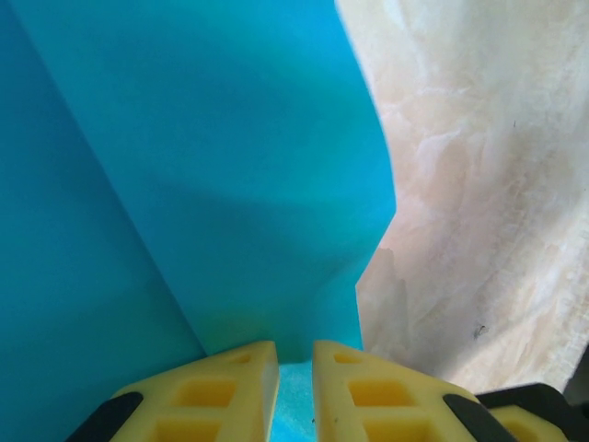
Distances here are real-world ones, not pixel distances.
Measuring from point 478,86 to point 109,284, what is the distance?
0.118m

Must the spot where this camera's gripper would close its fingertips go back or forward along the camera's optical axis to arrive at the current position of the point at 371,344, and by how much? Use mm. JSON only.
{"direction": "forward", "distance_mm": 24}

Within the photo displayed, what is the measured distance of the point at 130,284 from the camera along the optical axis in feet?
0.222

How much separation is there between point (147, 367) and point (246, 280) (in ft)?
0.088

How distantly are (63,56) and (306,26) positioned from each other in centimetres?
4.5

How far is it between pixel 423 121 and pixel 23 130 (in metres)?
0.094

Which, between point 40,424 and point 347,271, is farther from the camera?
point 347,271

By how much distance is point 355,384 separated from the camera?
0.070 meters

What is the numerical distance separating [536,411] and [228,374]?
3.57 inches

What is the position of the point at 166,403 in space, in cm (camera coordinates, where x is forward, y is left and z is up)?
(6.1, 2.1, -3.1)

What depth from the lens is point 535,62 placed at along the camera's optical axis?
0.426 feet

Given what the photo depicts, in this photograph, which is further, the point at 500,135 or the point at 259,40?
the point at 500,135

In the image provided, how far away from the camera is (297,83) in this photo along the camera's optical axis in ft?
0.250

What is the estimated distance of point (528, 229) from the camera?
0.552 feet

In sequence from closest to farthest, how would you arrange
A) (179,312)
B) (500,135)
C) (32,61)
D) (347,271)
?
(32,61) → (179,312) → (347,271) → (500,135)

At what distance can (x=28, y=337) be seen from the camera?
0.199 feet

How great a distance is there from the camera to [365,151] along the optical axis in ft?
0.305

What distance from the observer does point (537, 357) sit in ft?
0.771

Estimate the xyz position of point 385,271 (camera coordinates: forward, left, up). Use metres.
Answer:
(0.111, -0.030, -0.014)

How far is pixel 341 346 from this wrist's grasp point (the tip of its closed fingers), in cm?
1.6

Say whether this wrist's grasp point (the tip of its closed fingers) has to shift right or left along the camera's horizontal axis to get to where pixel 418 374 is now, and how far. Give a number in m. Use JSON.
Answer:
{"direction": "right", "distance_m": 0.025}

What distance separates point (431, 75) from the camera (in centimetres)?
9.9

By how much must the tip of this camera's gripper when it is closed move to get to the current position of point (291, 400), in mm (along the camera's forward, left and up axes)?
(3, 0, -13)

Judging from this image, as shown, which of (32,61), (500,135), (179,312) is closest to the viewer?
(32,61)

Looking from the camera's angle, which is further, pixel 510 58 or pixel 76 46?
pixel 510 58

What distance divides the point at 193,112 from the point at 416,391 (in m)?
0.065

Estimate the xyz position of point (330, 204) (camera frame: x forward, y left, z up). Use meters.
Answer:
(0.092, -0.011, 0.005)
